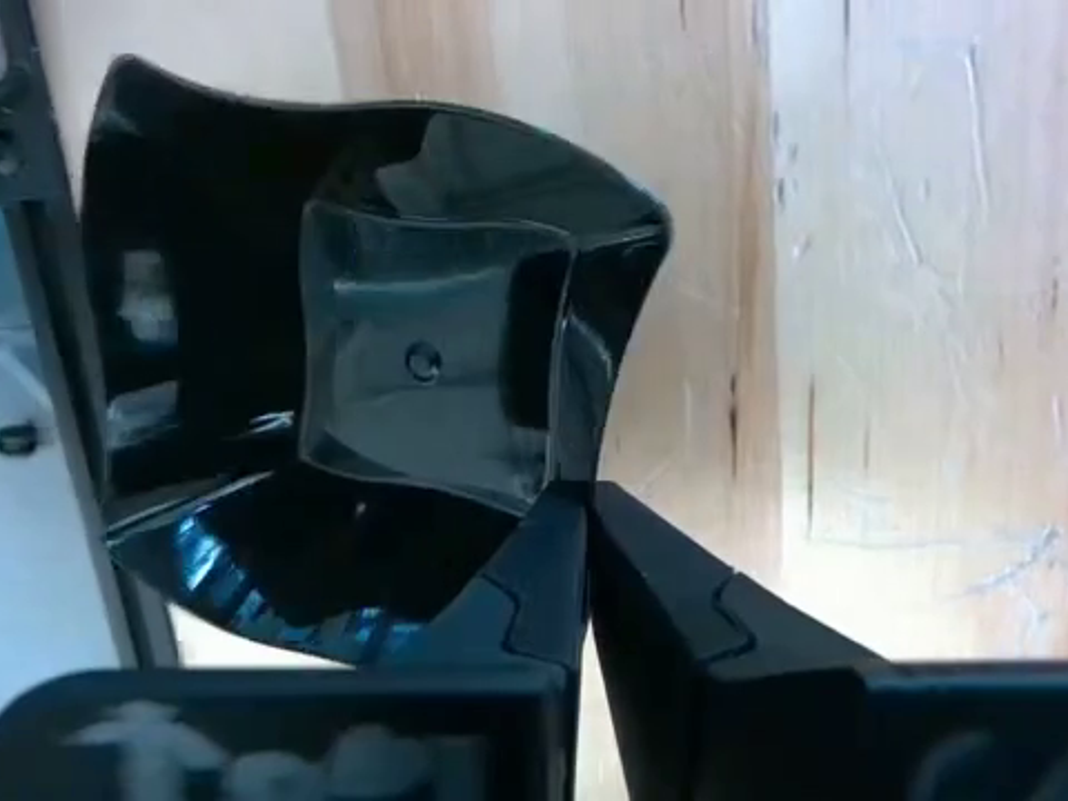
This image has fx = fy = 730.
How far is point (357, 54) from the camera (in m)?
0.13
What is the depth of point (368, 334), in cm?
12.7
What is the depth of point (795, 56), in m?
0.11
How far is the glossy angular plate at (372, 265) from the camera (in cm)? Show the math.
True size ≈ 9.6 cm
Edges: (302, 651), (394, 102)
Size in the image = sqrt((394 - 302)^2 + (651 - 102)^2) = 557 px
Distance from the camera = focal length * true size / size in the image = 730 * 9.6 / 557 = 12.6 cm
